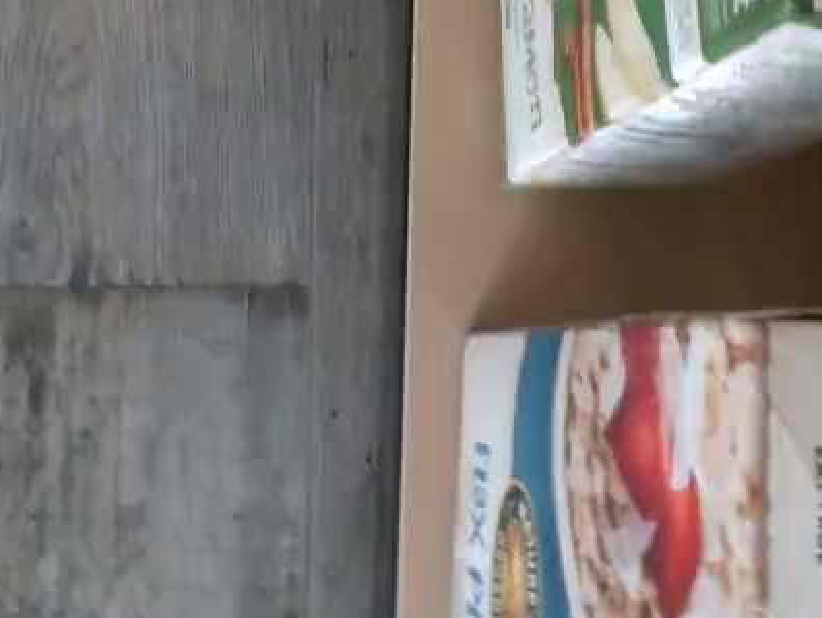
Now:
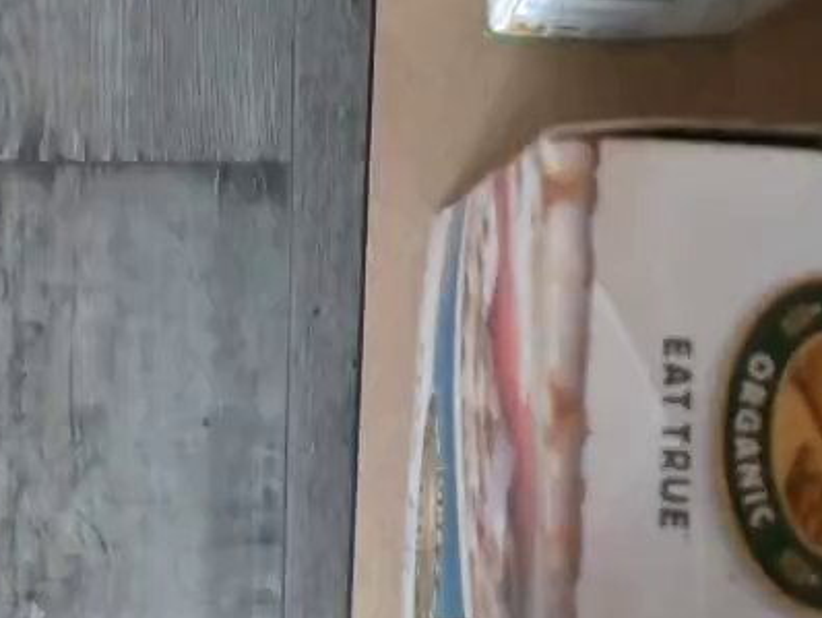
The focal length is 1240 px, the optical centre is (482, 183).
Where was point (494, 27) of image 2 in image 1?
[513, 181]
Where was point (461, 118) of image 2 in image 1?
[483, 254]
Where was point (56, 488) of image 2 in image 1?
[103, 580]
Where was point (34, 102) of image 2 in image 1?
[83, 234]
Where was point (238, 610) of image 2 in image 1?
out of view
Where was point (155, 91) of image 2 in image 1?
[191, 224]
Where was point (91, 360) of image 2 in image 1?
[135, 463]
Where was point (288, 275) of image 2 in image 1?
[307, 384]
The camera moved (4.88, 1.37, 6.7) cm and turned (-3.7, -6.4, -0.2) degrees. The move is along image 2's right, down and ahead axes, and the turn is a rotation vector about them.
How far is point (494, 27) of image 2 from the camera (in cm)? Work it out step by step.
Same point in image 1: (513, 181)
Lens distortion: small
Corrected for the turn = (513, 181) rotated by (3.7, 6.4, 0.2) degrees = (653, 101)
Shift in x = 653 − 494 = 159 px
Pixels from centre = 653 − 482 = 171 px
Depth = (focal length × move right − pixels from centre × move ahead) ÷ shift = (1240 × 4.88 − 171 × 6.7) ÷ 159 = (6051.2 − 1145.7) ÷ 159 = 4905.5 ÷ 159 = 30.9 cm
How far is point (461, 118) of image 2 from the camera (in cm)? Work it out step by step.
Same point in image 1: (483, 254)
Lens distortion: small
Corrected for the turn = (483, 254) rotated by (3.7, 6.4, 0.2) degrees = (622, 174)
Shift in x = 622 − 461 = 161 px
Pixels from centre = 622 − 482 = 140 px
Depth = (focal length × move right − pixels from centre × move ahead) ÷ shift = (1240 × 4.88 − 140 × 6.7) ÷ 161 = (6051.2 − 938) ÷ 161 = 5113.2 ÷ 161 = 31.8 cm
